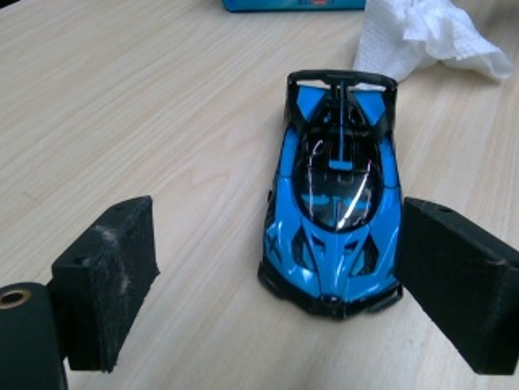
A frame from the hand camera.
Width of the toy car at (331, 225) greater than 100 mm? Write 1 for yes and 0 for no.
0

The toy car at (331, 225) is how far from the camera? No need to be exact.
166 mm

